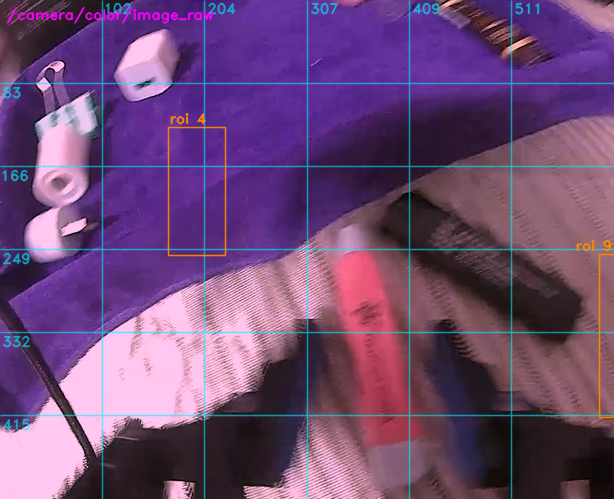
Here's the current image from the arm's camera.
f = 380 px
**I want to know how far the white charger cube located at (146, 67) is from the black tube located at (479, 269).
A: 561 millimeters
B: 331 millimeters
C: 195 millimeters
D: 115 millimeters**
C

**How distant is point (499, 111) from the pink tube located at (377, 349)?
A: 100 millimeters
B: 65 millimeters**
A

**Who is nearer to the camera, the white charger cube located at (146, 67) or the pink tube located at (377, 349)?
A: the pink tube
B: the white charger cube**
A

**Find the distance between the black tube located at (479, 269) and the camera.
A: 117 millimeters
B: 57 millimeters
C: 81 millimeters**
A

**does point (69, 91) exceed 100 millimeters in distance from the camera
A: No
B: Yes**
B

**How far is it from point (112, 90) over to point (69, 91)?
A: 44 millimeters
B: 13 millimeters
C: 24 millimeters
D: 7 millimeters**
A

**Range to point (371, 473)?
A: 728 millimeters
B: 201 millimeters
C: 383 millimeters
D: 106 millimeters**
D

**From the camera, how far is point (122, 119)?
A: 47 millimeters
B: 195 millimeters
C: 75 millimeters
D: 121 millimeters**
B

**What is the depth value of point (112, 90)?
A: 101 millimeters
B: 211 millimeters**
B

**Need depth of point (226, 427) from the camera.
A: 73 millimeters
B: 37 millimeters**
A

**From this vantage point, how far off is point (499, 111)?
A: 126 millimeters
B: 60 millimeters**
A

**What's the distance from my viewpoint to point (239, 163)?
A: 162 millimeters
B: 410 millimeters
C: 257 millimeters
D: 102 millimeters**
A

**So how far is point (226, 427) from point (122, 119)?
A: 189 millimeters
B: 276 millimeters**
A

